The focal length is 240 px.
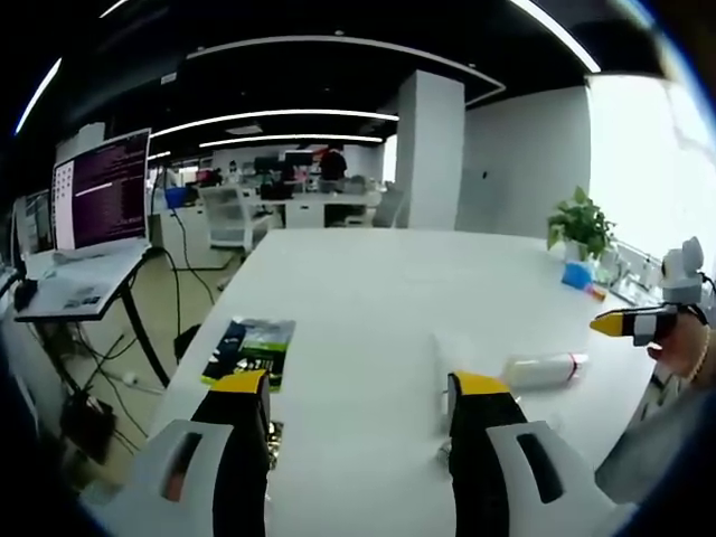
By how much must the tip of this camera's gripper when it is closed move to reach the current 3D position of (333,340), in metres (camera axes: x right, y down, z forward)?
(-0.041, 0.060, 0.229)

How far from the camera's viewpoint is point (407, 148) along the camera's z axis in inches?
110.25

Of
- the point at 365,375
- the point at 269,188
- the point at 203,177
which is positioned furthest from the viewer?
the point at 203,177

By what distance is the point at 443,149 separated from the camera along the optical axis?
2.66m

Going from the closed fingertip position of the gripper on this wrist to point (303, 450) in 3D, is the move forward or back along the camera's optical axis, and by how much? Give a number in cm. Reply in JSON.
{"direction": "forward", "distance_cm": 5.6}

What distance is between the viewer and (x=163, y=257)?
2491mm

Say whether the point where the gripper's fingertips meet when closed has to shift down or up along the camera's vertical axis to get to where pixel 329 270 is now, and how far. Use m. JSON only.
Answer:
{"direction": "up", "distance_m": 0.047}

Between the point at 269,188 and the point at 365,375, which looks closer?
the point at 365,375

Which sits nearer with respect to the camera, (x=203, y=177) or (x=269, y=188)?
(x=269, y=188)

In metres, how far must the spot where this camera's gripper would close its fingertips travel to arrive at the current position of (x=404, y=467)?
0.15

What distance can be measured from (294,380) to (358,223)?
2.36 metres

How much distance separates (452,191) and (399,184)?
0.72m

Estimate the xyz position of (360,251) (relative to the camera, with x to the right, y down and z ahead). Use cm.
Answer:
(-0.6, -5.8, 78.8)

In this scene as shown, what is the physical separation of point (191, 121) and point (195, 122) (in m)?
0.09

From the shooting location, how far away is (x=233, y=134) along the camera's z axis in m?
4.32

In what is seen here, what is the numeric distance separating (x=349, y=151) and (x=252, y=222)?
14.186ft

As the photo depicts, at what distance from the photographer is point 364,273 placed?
24.01 inches

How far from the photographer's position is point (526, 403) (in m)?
0.22

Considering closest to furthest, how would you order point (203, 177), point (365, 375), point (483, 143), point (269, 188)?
point (365, 375) → point (269, 188) → point (483, 143) → point (203, 177)

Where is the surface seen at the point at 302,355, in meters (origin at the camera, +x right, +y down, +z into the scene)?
(-0.085, 0.123, 0.317)

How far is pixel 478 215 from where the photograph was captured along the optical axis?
3.39m

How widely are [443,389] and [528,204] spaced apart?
122.30 inches

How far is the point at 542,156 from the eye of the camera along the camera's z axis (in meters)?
2.05

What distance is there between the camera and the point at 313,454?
0.18 metres

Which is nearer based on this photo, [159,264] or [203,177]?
[159,264]

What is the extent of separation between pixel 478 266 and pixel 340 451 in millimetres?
689

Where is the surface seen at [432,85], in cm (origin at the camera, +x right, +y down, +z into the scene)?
(91.6, -239.9, 233.2)
